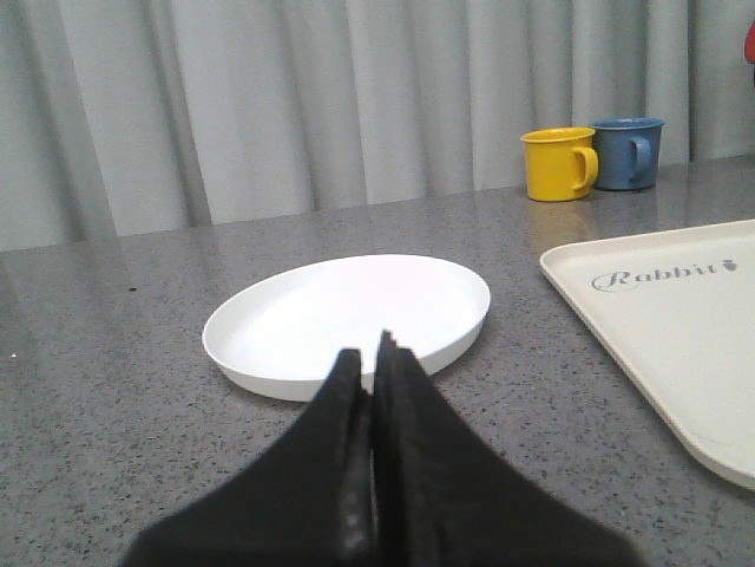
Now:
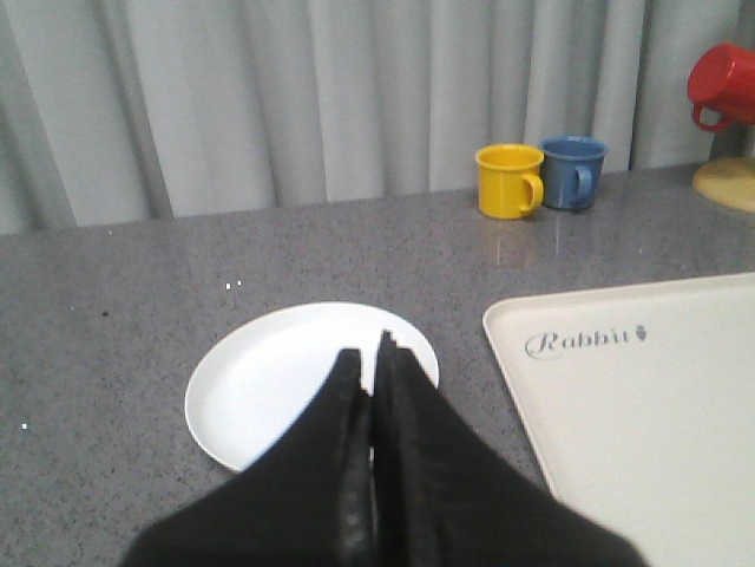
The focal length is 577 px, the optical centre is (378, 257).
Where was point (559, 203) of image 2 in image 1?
[617, 184]
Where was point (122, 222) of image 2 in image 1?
[161, 232]
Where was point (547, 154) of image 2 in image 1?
[599, 128]
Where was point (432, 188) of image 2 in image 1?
[477, 188]
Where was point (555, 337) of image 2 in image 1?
[626, 274]
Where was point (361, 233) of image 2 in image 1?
[402, 222]
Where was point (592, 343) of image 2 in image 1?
[672, 276]
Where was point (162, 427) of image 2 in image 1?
[177, 367]
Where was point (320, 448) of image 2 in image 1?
on the gripper
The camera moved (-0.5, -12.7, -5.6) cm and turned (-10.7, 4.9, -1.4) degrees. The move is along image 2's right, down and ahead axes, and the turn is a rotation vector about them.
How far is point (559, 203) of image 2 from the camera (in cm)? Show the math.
Match in image 1: (617, 184)
Lens distortion: small
With the camera's turn undone = (617, 184) rotated by (10.7, -4.9, 1.4) degrees = (572, 80)
Shift in y = 80 − 203 = -123 px
Pixels from centre = 80 − 257 = -177 px
Depth = (focal length × move down − pixels from centre × move ahead) / shift = (577 × (-12.7) − (-177) × (-5.6)) / (-123) = (-7327.9 − 991.2) / (-123) = -8319.1 / (-123) = 67.6 cm
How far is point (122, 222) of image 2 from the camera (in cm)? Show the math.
Match in image 1: (161, 232)
Lens distortion: small
With the camera's turn undone = (161, 232) rotated by (10.7, -4.9, 1.4) degrees = (98, 112)
Shift in y = 112 − 222 = -110 px
Pixels from centre = 112 − 257 = -145 px
Depth = (focal length × move down − pixels from centre × move ahead) / shift = (577 × (-12.7) − (-145) × (-5.6)) / (-110) = (-7327.9 − 812) / (-110) = -8139.9 / (-110) = 74.0 cm
